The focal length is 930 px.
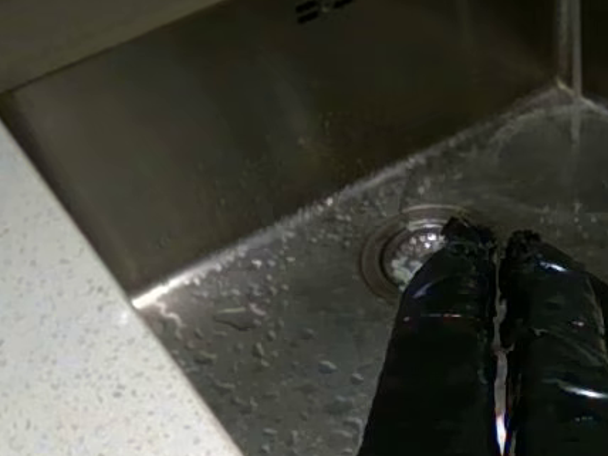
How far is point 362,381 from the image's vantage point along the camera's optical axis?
65.9 centimetres

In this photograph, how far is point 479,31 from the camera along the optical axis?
0.79 metres

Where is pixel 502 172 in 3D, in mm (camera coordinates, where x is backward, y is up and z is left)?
(-798, 46, -171)

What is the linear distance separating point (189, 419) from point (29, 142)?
11.91 inches

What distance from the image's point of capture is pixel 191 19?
659 millimetres

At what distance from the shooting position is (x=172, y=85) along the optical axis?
0.67m

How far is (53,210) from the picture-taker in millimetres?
498

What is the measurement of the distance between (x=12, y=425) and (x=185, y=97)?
1.093ft

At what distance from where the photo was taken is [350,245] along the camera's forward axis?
0.76 m

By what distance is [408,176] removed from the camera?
2.651 feet

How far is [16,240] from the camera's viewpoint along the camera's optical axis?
486 millimetres

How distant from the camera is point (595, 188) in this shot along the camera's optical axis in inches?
30.31

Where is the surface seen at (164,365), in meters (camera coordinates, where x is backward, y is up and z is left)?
(-0.410, -0.061, 0.060)

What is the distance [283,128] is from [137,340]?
347 millimetres

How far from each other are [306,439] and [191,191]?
0.21 meters

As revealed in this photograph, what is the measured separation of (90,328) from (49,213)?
9.0 centimetres

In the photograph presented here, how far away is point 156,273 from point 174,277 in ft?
0.05

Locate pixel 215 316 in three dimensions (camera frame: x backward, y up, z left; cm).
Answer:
(-71.0, -6.8, 6.5)
